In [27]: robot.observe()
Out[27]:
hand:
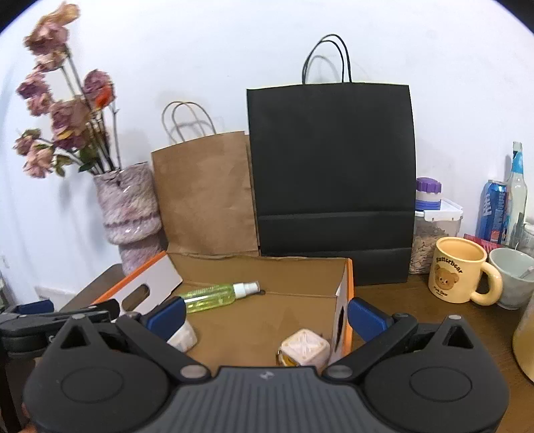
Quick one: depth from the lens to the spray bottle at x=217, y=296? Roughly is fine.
38 cm

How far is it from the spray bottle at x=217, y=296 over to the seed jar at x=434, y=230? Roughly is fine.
38 cm

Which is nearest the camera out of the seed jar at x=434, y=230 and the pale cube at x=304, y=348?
The pale cube

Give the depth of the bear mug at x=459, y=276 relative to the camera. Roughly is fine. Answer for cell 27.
29 cm

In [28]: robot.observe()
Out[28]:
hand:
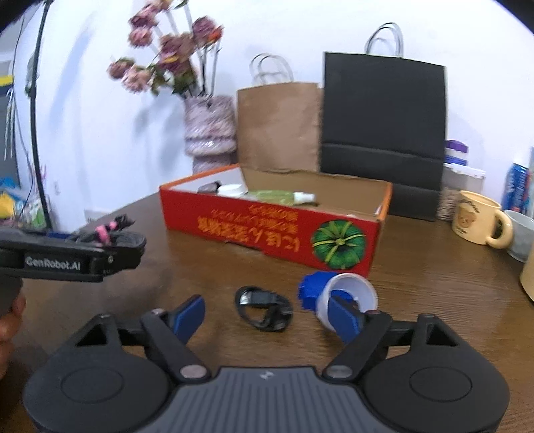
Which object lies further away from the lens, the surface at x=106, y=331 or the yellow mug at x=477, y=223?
The yellow mug at x=477, y=223

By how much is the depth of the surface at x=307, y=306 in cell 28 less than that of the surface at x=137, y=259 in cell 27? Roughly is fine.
25 cm

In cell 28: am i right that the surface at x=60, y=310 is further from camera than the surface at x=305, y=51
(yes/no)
No

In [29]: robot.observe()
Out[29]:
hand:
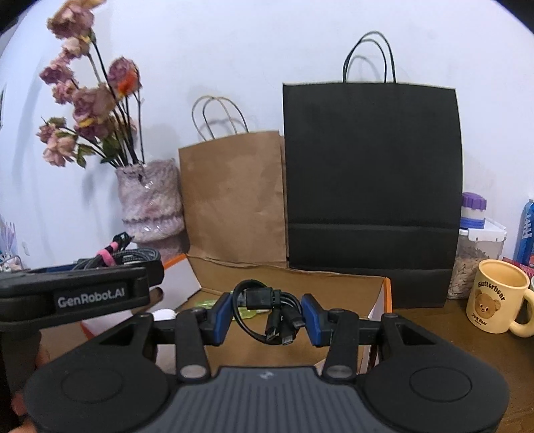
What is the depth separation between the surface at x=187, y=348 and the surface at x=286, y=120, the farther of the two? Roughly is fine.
24 cm

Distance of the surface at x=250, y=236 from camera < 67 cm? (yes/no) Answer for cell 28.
Yes

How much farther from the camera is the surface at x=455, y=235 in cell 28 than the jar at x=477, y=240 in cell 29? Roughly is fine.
10 cm

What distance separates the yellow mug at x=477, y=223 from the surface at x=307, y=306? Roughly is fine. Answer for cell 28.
36 cm

